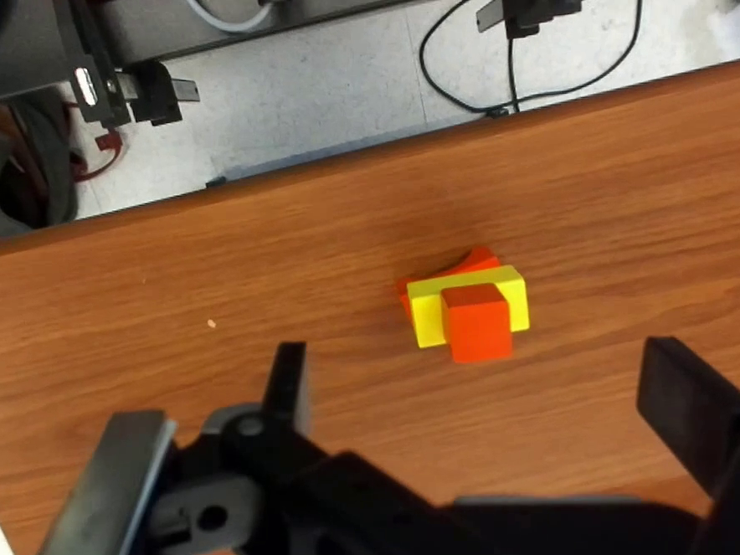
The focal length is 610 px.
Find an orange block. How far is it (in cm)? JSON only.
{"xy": [471, 304], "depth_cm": 30.3}
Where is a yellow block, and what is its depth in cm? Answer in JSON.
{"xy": [423, 290], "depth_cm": 33.7}
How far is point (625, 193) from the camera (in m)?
0.367
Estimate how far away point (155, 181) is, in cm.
109.5
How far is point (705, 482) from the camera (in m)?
0.134
